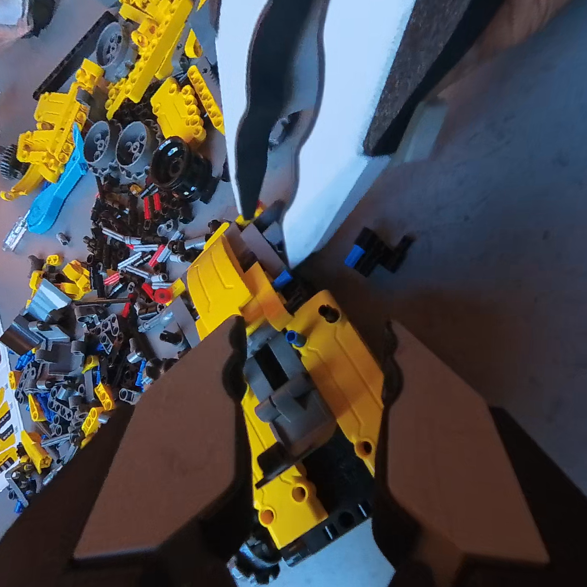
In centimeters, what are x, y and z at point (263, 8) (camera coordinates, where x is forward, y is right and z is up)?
(13.3, -0.8, 8.2)

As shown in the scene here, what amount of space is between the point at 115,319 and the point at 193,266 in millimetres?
106

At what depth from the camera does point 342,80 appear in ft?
0.39

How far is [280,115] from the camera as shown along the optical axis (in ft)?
0.53

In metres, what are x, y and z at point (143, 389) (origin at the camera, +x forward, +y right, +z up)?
(0.236, -0.091, -0.061)

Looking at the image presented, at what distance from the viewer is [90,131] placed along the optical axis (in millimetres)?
307

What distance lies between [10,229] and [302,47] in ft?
1.10

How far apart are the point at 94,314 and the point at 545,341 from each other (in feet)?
0.85

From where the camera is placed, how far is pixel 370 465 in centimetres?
12.7

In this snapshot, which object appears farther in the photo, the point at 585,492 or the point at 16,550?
the point at 585,492

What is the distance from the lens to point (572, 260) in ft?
0.46

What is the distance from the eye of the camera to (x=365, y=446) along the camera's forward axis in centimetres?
13.2

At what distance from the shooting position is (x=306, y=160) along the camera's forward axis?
13.6 centimetres

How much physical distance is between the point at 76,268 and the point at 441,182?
0.837ft

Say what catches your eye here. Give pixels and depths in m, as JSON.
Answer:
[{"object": "grey desk", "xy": [581, 347], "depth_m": 0.131}, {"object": "yellow brick-built assembly", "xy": [303, 402], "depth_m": 0.139}]

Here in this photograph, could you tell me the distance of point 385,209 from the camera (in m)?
0.19
